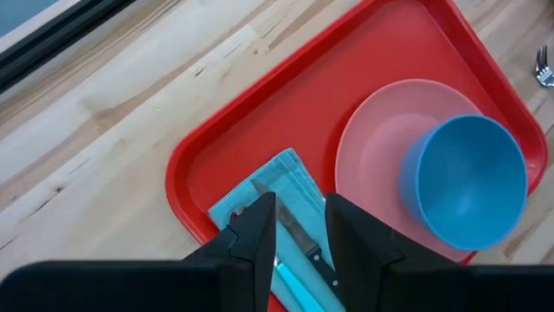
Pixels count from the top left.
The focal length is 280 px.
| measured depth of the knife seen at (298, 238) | 32.9 centimetres |
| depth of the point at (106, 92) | 31.0 centimetres |
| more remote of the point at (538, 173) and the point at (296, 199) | the point at (538, 173) |
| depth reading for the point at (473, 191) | 36.4 centimetres |
